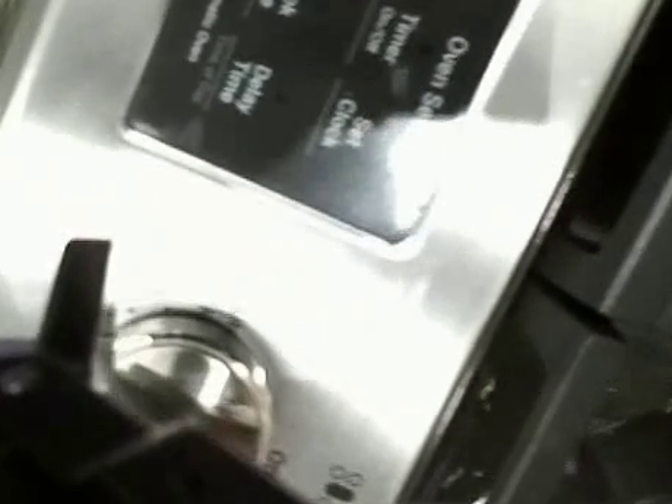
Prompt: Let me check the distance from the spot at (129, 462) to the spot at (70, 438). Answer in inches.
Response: 0.5

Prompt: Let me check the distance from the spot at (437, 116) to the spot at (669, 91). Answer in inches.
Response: 2.2

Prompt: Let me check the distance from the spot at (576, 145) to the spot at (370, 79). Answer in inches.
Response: 2.1

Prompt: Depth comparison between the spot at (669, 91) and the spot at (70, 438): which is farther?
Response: spot at (669, 91)

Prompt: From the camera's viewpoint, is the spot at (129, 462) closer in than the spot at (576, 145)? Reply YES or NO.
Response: YES

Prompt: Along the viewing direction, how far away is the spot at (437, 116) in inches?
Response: 10.4

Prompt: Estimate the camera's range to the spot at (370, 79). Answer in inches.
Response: 10.3

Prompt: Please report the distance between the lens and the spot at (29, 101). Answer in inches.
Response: 9.9

